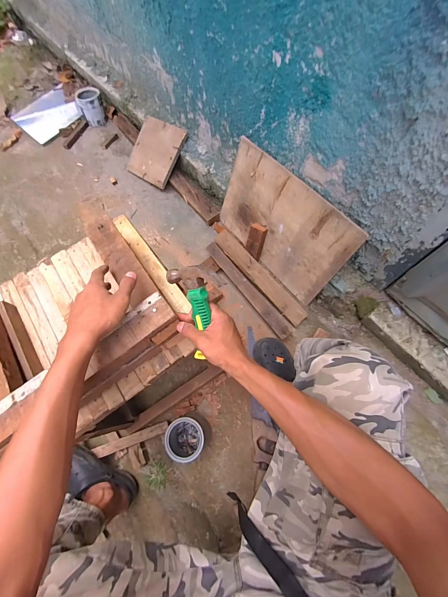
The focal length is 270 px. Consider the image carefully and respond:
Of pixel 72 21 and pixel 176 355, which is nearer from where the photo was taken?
pixel 176 355

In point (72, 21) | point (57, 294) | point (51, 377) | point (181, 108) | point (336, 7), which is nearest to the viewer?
point (51, 377)

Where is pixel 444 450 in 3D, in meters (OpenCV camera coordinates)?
(0.639, 0.441, 0.773)

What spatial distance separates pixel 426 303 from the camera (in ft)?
2.395

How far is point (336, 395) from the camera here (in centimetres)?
35.7

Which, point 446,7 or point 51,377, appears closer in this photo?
point 51,377

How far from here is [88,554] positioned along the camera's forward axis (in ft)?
1.375

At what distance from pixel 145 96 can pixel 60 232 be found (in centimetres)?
73.8

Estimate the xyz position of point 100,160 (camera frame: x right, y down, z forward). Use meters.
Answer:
(-0.603, -0.675, 1.305)

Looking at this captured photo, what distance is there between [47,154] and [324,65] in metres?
1.403

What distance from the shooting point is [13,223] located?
1221mm

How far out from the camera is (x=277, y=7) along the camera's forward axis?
520mm

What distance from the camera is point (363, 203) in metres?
0.655

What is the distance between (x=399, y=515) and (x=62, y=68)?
94.49 inches

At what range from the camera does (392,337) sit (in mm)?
826

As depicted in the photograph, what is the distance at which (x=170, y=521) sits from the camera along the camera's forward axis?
0.771m

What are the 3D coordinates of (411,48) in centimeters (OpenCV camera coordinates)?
(28.2, -37.8, 40.2)

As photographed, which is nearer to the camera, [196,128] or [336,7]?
[336,7]

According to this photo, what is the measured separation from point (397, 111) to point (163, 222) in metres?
0.882

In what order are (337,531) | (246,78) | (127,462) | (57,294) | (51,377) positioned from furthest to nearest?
(127,462) → (246,78) → (57,294) → (337,531) → (51,377)

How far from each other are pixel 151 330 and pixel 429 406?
903 millimetres

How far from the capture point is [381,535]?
0.270m

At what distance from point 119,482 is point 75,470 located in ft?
0.409
